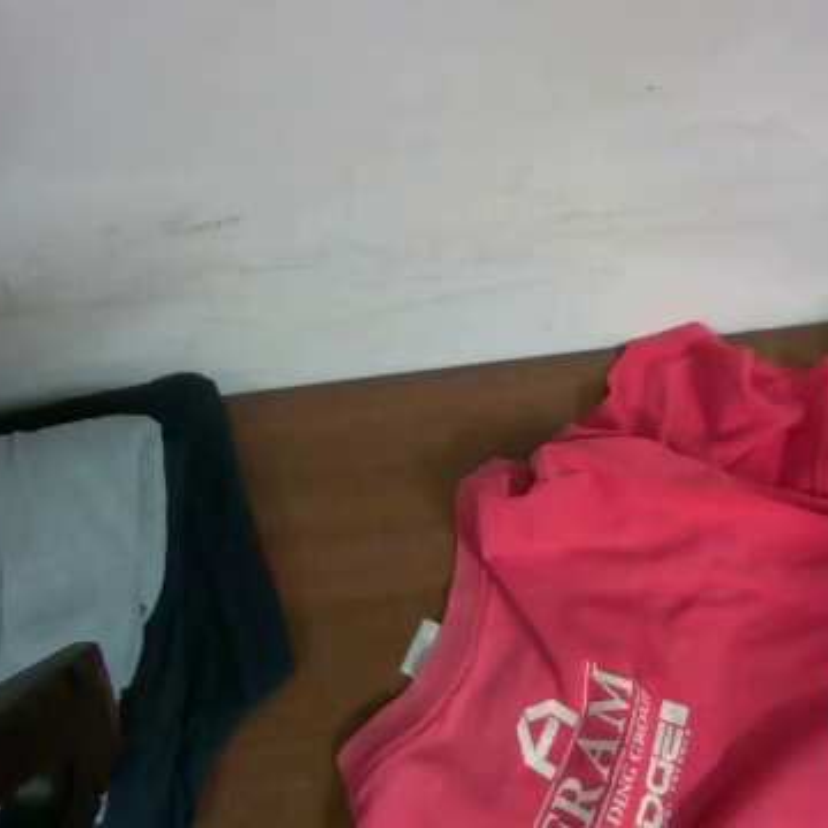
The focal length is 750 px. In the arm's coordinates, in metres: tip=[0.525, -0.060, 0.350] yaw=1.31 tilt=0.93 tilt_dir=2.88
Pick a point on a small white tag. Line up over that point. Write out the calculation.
Small white tag: pixel (428, 629)
Where the gripper would land: (472, 771)
Error right in the image ≈ -0.028 m
Error up in the image ≈ 0.078 m
Image right, in the arm's axes = (cos(yaw), sin(yaw)) = (cos(1.31), sin(1.31)) = (0.258, 0.966)
Image up, in the arm's axes = (-sin(yaw), cos(yaw)) = (-0.966, 0.258)
Move = error right * image right + error up * image up = -0.028 * (0.258, 0.966) + 0.078 * (-0.966, 0.258) = (-0.083, -0.007) m
Goal = tip + move = (0.525, -0.060) + (-0.083, -0.007) = (0.442, -0.067) m
Distance to move = sqrt((-0.083)^2 + (-0.007)^2) = 0.083 m
Lined up before moving (within 0.02 m)? 0.083 >= 0.02, so no
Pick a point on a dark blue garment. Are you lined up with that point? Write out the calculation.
Dark blue garment: pixel (215, 663)
Where the gripper would land: (472, 771)
Error right in the image ≈ -0.147 m
Error up in the image ≈ 0.053 m
Image right, in the arm's axes = (cos(yaw), sin(yaw)) = (cos(1.31), sin(1.31)) = (0.258, 0.966)
Image up, in the arm's axes = (-sin(yaw), cos(yaw)) = (-0.966, 0.258)
Move = error right * image right + error up * image up = -0.147 * (0.258, 0.966) + 0.053 * (-0.966, 0.258) = (-0.089, -0.128) m
Goal = tip + move = (0.525, -0.060) + (-0.089, -0.128) = (0.436, -0.188) m
Distance to move = sqrt((-0.089)^2 + (-0.128)^2) = 0.156 m
Lined up (within 0.02 m)? 0.156 >= 0.02, so no
